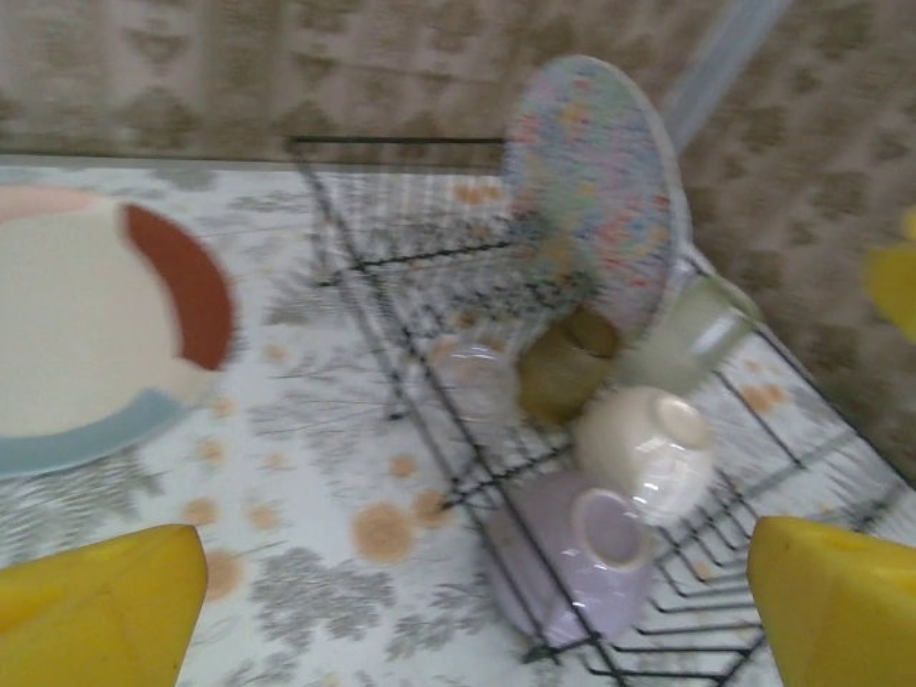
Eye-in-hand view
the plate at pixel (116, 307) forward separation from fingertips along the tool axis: 30.4 centimetres
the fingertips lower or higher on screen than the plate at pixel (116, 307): Lower
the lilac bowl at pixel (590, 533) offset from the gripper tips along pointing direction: 17.9 centimetres
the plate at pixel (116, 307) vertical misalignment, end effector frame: Down by 7.9 centimetres
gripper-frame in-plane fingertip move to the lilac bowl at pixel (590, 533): Right by 7.3 centimetres, down by 17.3 centimetres
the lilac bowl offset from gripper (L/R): Right by 7.3 centimetres
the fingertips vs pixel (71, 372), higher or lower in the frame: Lower
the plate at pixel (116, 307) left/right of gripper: Left
